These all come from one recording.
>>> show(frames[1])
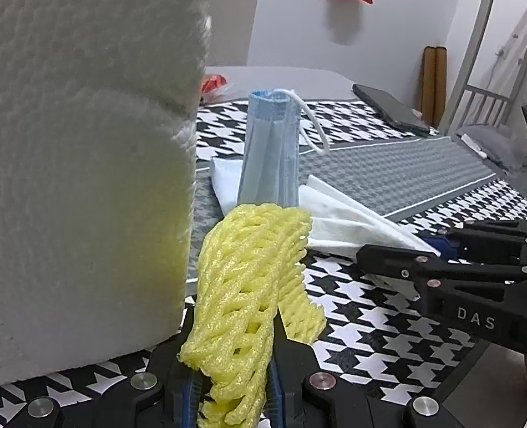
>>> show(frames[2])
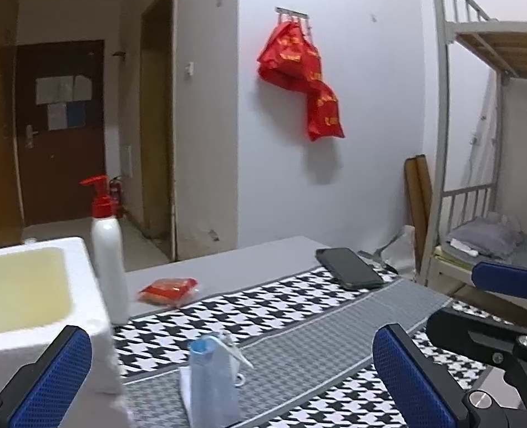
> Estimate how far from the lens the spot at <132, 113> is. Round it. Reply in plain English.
I'd estimate 298 cm.
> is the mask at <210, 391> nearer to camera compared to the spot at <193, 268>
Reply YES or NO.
YES
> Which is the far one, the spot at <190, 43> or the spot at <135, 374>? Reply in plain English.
The spot at <190, 43>, I'd say.
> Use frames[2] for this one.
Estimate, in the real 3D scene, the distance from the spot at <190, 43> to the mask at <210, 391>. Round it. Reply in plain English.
Straight line: 193 cm.
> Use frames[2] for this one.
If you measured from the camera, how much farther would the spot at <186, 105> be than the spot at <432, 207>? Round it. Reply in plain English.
50 cm, approximately.
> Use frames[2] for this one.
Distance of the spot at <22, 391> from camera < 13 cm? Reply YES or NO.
YES
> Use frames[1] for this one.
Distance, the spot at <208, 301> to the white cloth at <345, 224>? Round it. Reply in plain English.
I'd say 15 cm.
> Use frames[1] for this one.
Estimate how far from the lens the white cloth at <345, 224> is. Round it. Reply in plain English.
22 cm from the camera.
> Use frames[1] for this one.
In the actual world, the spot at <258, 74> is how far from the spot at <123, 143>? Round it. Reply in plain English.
50 cm or so.
